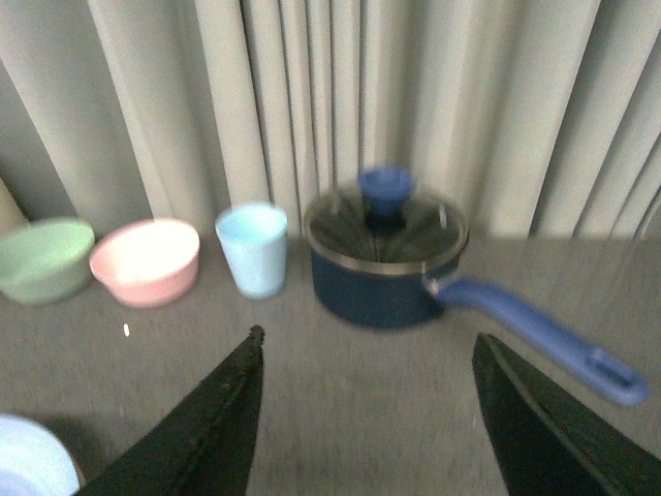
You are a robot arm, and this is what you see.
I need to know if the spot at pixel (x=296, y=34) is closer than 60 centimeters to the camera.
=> yes
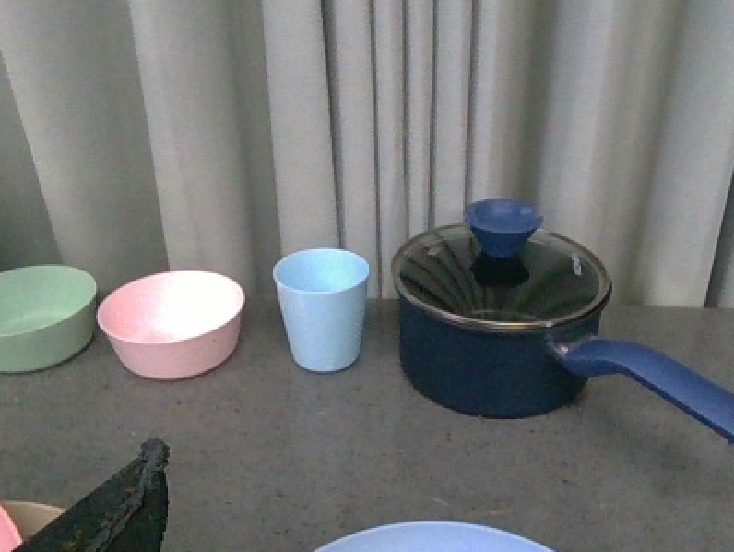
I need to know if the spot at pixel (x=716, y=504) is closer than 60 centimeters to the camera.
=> yes
